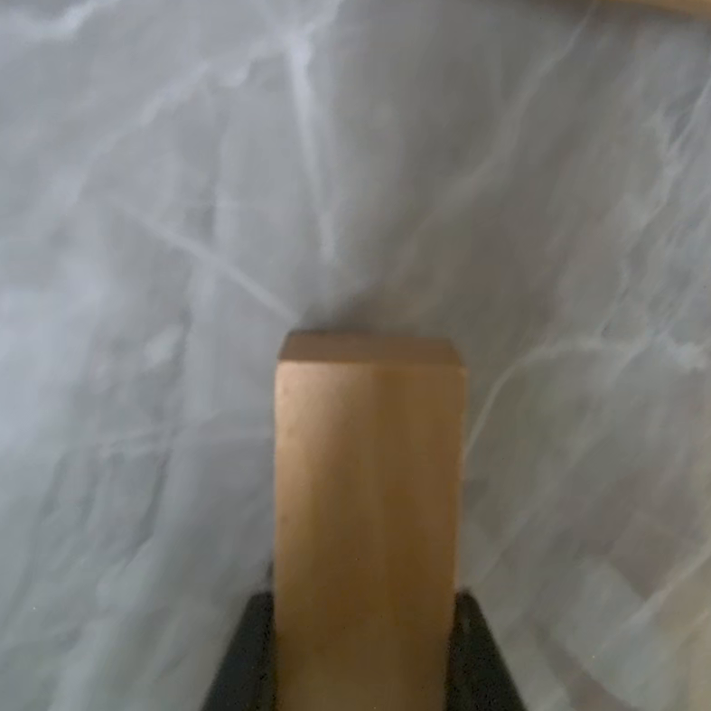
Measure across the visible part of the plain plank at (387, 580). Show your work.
True size ≈ 2.4 cm
Edge pixels: (274, 580), (454, 581)
Apparent size = √((454 − 274)² + (581 − 580)²) = 180 px
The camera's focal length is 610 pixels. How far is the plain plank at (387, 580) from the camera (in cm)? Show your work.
Distance = focal length × true size ÷ apparent size = 610 × 2.4 ÷ 180 = 8.1 cm
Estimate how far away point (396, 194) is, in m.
0.088
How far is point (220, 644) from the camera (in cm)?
10.6
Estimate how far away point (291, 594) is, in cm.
7.8
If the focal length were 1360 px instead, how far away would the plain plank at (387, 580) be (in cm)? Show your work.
Distance = focal length × true size ÷ apparent size = 1360 × 2.4 ÷ 180 = 18.1 cm
